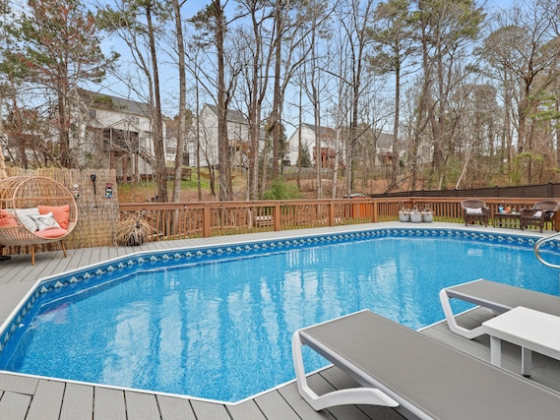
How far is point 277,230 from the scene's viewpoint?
9.02 m

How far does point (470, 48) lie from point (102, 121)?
18752 millimetres

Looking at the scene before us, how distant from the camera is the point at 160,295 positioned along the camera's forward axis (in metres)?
4.50

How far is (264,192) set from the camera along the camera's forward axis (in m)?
12.7

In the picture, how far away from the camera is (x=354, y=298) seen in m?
4.29

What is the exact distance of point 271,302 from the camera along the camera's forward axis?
13.9 ft

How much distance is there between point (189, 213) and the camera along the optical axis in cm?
787

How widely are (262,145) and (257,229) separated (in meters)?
16.2

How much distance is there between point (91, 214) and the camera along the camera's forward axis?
260 inches

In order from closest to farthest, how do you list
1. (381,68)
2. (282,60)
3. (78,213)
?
1. (78,213)
2. (282,60)
3. (381,68)

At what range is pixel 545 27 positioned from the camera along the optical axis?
12.1 metres

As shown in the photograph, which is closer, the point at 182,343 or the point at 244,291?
the point at 182,343

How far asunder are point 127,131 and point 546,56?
59.4 ft

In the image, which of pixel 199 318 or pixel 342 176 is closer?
pixel 199 318

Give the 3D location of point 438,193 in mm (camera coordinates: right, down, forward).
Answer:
(6175, -651, 12420)

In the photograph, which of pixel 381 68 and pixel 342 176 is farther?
pixel 342 176

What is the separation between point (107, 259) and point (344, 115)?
1125 cm

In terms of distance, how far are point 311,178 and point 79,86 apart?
550 inches

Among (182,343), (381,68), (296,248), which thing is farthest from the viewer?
(381,68)

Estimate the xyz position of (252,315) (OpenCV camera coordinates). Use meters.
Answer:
(-0.33, 1.26, 3.81)

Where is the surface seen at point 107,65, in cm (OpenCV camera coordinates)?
(-606, -509, 1124)

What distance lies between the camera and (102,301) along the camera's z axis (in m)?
4.26

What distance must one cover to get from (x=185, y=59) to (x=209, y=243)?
306 inches
